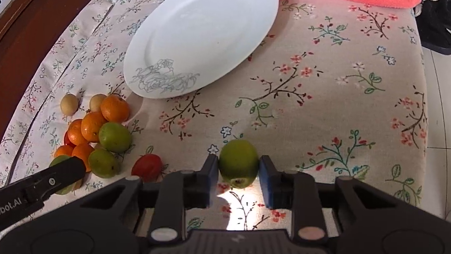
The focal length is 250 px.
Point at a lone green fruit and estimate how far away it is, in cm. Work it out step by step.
Position in the image: (238, 162)
Edge pixels: (235, 187), (241, 139)
Size in pixels = √((241 − 235)² + (187 − 139)²) = 48 px
Real size ≈ 2.8 cm
Depth = focal length × real size ÷ size in pixels = 250 × 2.8 ÷ 48 = 14.6 cm
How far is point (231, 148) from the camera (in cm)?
14.1
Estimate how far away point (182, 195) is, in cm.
7.7
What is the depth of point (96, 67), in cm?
34.3
